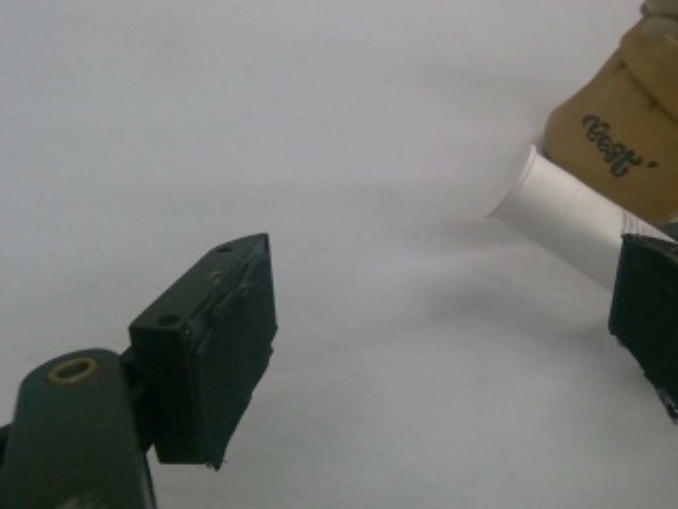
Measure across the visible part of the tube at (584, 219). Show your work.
Real size: about 2.0 cm
Endpoints: (562, 255), (599, 196)
Apparent size = sqrt((599 - 562)^2 + (255 - 196)^2) = 70 px
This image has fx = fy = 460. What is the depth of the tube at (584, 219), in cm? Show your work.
Distance from the camera = focal length * real size / apparent size = 460 * 2.0 / 70 = 13.1 cm
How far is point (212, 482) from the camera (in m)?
0.118
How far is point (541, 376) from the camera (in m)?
0.165
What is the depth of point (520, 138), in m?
0.246
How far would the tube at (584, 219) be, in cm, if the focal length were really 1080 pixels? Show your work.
Distance from the camera = focal length * real size / apparent size = 1080 * 2.0 / 70 = 30.9 cm
